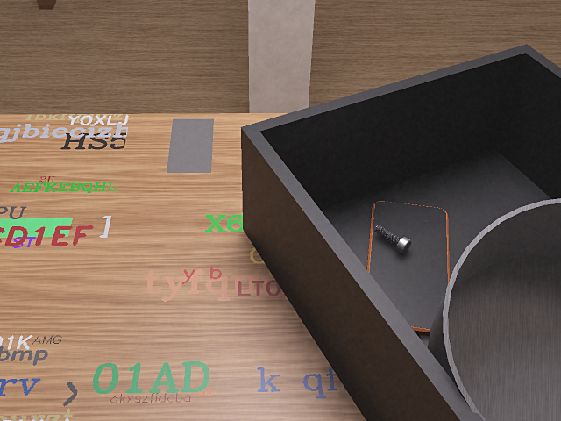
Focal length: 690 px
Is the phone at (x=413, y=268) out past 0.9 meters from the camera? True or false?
false

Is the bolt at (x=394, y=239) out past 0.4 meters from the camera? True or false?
true

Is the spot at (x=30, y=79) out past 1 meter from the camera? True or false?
true

